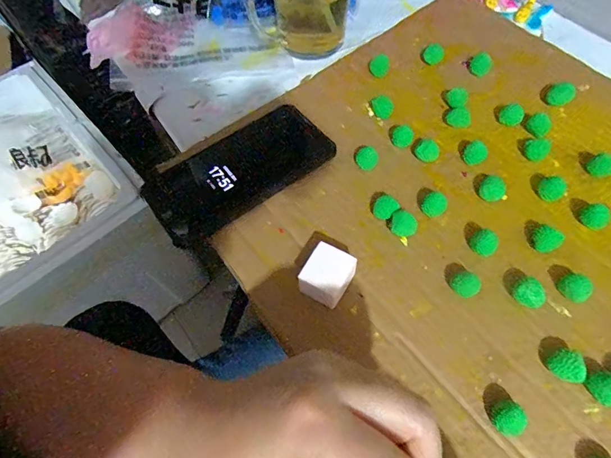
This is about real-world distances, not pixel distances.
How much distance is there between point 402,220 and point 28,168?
0.81 m

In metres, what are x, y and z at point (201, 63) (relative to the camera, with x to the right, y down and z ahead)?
(-0.117, -0.185, 0.436)

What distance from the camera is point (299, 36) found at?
0.41 metres

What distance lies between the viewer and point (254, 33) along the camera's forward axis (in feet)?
1.50

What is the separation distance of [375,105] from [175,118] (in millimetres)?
201

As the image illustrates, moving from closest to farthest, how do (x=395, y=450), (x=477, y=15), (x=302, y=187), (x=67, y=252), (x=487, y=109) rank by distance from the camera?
(x=395, y=450) → (x=302, y=187) → (x=487, y=109) → (x=477, y=15) → (x=67, y=252)

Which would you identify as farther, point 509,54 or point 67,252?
point 67,252

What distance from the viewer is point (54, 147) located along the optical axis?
2.755ft

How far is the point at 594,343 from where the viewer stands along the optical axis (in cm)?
26.6

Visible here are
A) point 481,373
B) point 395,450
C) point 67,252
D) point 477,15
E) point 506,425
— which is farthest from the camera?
point 67,252

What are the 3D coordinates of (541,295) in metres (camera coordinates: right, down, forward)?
(0.161, 0.046, 0.267)

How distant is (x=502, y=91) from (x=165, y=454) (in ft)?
1.34

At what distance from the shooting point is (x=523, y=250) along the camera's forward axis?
0.30 m

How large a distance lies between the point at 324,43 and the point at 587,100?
26.3cm

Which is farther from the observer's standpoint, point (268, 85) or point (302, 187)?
point (268, 85)

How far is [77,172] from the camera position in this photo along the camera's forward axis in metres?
0.87

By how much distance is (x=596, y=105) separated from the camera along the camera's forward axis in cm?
36.5

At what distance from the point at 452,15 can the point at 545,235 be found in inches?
11.32

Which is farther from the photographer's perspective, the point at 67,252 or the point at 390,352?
the point at 67,252

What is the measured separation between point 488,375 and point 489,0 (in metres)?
0.41

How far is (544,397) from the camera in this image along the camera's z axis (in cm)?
25.1

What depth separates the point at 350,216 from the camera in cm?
32.4

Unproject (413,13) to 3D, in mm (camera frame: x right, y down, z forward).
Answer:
(124, -247, 446)
